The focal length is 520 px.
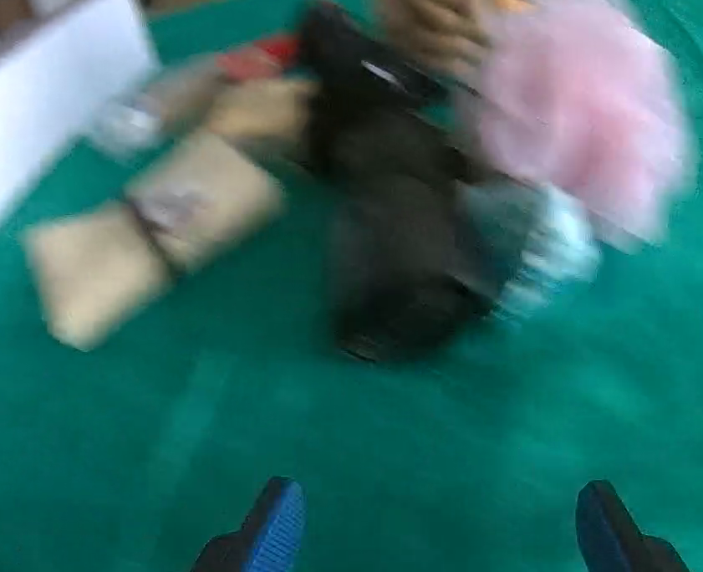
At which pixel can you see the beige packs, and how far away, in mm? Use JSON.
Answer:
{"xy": [147, 243], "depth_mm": 193}

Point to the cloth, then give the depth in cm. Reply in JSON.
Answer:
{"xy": [693, 385], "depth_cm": 12.6}

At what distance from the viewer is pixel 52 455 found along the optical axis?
157 millimetres

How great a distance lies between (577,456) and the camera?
0.399ft

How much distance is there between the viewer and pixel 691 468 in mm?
110

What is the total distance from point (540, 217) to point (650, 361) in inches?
2.25

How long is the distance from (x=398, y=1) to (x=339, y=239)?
7.45 inches

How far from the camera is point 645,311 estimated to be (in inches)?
5.81

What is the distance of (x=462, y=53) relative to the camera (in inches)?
10.68

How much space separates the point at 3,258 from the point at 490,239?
274mm

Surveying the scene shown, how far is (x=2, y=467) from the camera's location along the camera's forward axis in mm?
158

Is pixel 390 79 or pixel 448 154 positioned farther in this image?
pixel 390 79

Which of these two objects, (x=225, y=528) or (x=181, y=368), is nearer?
(x=225, y=528)

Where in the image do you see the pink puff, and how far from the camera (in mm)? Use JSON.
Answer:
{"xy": [577, 99], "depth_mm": 120}

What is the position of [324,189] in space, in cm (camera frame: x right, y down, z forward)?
(-1.2, -4.2, 22.1)

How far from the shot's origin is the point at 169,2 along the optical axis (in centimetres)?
271.5

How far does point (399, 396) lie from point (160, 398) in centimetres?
8.1

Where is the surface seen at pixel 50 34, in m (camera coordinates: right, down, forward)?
(-0.257, -0.215, 0.341)

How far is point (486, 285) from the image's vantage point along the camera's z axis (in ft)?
0.447
